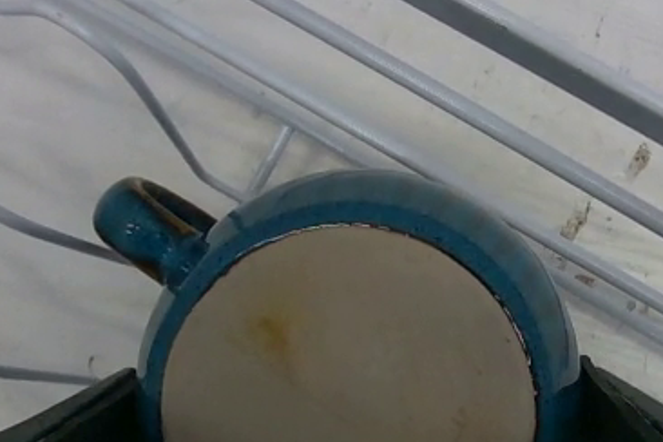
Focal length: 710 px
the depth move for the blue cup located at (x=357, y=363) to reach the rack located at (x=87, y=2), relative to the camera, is farther
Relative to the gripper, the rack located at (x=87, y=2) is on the left.
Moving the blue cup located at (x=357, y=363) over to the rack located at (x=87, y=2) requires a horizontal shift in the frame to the left.
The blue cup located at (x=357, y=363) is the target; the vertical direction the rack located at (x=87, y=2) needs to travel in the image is down.
